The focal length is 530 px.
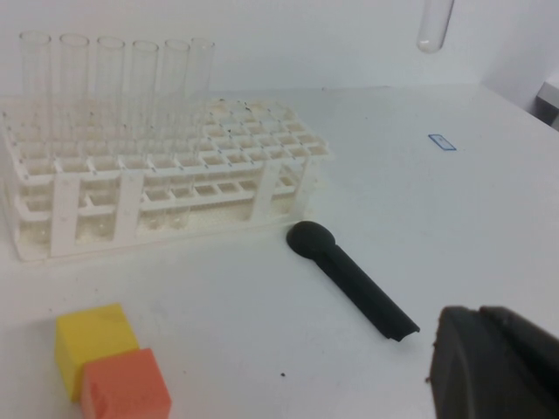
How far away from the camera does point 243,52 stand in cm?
63.6

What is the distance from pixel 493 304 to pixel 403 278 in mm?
76

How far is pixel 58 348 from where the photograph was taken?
299mm

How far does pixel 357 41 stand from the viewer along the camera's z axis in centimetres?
70.9

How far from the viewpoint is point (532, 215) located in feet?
1.922

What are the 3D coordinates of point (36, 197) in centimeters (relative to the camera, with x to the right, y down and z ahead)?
(-15.8, -1.2, 35.4)

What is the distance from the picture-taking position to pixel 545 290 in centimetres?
47.4

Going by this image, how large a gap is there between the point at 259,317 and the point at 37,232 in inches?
6.50

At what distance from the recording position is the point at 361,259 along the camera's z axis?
453mm

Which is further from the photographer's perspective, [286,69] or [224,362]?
[286,69]

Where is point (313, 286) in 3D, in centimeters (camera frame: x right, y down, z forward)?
(3.0, 5.5, 41.5)

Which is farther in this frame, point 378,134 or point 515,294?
point 378,134

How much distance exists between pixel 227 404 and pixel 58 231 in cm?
16.3

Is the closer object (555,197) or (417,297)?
(417,297)

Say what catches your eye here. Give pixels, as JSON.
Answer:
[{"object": "rack", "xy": [51, 217]}, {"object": "seventh tube", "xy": [434, 27]}]

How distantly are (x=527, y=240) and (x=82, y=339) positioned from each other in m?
0.440

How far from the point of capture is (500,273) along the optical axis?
0.480 m

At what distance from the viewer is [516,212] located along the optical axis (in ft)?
1.910
